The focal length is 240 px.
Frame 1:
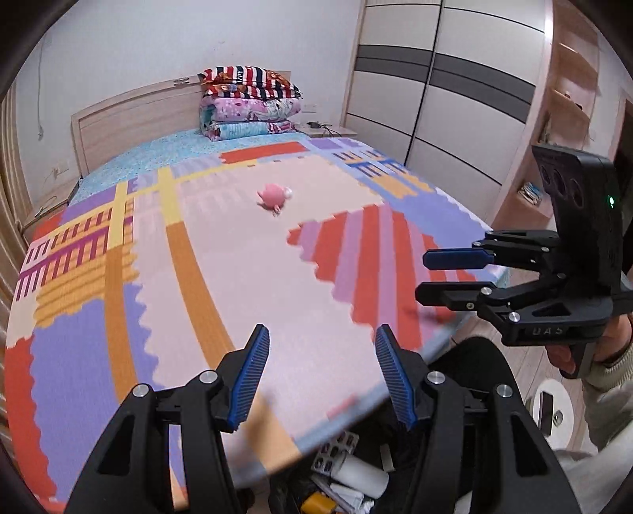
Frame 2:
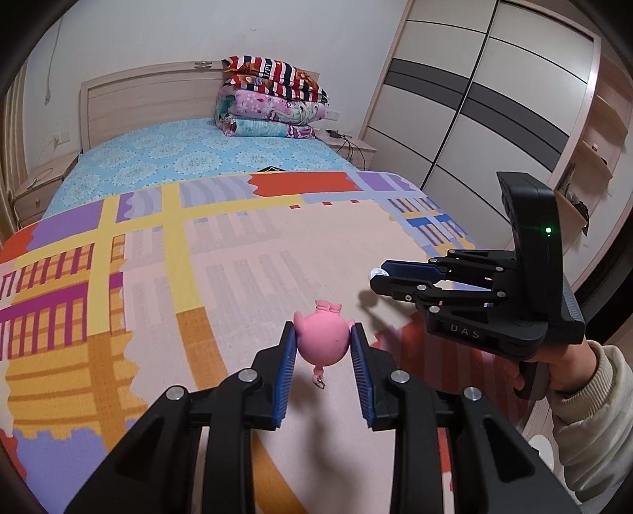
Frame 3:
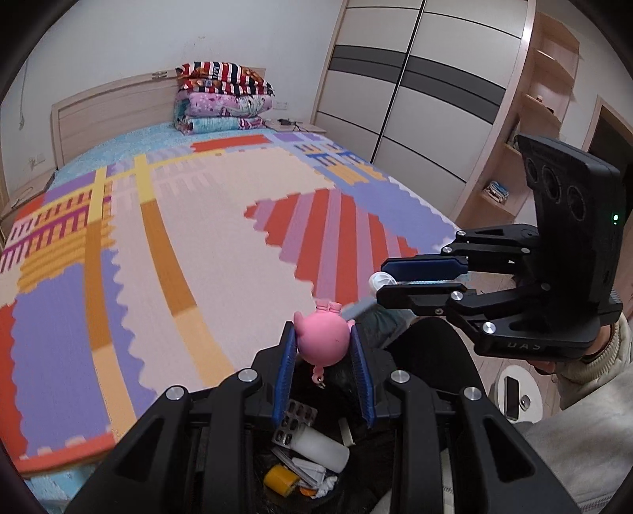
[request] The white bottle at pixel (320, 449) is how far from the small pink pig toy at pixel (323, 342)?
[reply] 13.6 in
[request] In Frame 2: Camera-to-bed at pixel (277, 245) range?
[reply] 9.7 in
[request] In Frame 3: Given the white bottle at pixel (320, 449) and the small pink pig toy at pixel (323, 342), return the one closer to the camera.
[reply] the small pink pig toy
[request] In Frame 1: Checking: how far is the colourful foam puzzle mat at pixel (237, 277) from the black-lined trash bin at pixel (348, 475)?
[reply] 14.3 in
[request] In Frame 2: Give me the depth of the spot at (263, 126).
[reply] 47.7 in
